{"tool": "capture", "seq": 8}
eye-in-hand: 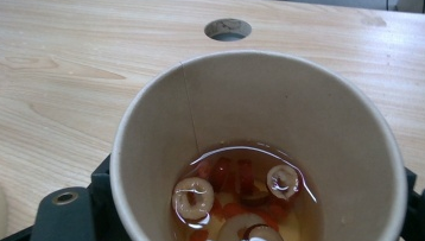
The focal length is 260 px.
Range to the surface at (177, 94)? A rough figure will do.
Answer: about 97 mm
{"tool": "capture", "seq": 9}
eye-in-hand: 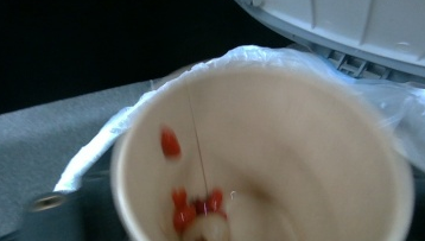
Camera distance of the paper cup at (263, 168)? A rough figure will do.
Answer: about 144 mm
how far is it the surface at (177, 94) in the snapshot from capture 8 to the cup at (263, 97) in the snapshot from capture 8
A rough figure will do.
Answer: about 39 mm
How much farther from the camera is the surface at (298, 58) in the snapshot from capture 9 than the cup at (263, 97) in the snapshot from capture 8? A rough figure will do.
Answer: 81 mm
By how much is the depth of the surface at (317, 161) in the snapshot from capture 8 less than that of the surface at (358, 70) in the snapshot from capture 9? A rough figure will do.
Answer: 64 mm
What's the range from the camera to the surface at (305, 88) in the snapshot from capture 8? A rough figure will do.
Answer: about 96 mm
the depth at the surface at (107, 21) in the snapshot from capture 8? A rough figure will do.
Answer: about 299 mm
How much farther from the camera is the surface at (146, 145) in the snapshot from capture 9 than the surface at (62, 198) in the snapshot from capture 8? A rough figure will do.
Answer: 21 mm
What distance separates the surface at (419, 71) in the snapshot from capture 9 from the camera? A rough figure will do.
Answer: about 145 mm
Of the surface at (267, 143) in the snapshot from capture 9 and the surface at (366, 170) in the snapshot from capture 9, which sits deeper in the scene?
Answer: the surface at (267, 143) in the snapshot from capture 9
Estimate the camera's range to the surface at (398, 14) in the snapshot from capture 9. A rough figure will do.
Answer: about 126 mm
